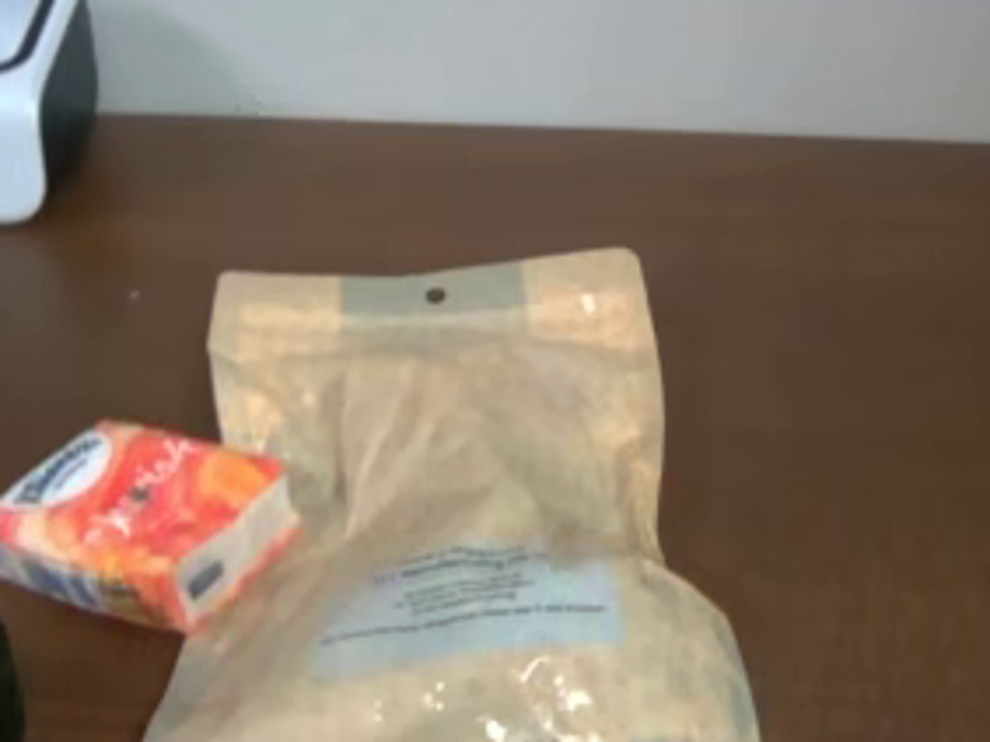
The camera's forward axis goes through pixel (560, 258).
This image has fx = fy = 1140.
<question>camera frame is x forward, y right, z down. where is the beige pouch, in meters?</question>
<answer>(0.264, -0.022, 0.096)</answer>
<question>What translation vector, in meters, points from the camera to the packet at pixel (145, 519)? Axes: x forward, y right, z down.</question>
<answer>(0.301, -0.110, 0.069)</answer>
